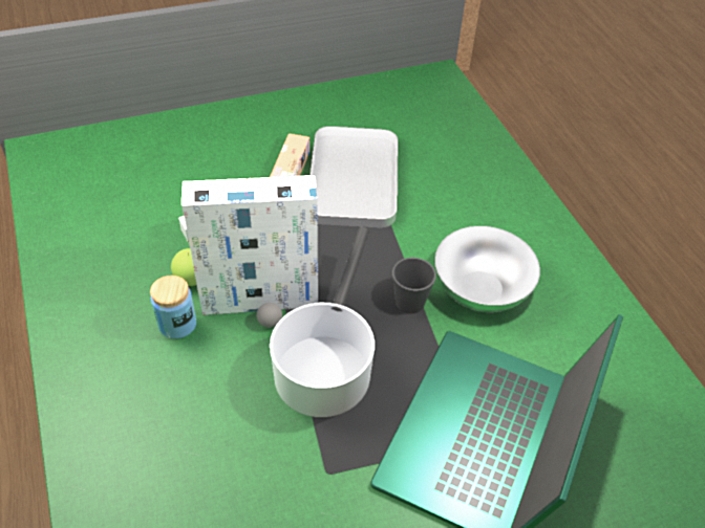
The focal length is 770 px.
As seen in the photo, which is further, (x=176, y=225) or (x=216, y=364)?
(x=176, y=225)

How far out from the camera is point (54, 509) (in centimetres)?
116.8

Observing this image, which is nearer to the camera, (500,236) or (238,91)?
(500,236)

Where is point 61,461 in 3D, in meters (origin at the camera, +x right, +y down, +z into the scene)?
(-0.454, 0.309, 1.220)

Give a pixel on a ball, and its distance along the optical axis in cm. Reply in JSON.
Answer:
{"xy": [269, 314], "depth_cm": 136.9}

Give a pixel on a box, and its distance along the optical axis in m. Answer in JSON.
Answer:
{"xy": [253, 242], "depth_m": 1.284}

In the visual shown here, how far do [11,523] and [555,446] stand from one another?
1.313 metres

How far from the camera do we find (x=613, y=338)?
3.747ft

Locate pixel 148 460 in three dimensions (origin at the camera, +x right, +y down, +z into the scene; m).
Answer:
(-0.321, 0.310, 1.224)

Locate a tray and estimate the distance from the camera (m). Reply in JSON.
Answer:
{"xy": [356, 176], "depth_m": 1.671}

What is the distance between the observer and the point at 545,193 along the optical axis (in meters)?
1.662

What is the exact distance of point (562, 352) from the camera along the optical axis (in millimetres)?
1382

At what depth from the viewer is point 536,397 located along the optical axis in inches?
51.29

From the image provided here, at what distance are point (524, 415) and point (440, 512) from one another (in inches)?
9.05

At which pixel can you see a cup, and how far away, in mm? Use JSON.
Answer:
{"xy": [412, 279], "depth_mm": 1442}

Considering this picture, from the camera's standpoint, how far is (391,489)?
1.188 metres

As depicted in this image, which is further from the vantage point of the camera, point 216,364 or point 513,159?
point 513,159

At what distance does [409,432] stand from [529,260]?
42.6 cm

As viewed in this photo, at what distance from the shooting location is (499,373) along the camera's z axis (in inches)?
52.50

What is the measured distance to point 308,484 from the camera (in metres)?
1.203

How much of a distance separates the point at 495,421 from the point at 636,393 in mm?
269
